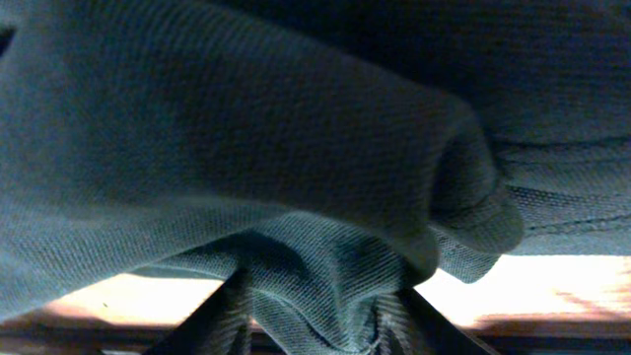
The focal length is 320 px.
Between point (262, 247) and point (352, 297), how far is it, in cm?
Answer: 3.1 centimetres.
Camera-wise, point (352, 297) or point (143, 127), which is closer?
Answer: Point (143, 127).
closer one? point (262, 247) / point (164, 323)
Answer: Point (262, 247).
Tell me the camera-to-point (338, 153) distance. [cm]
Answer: 5.8 centimetres.
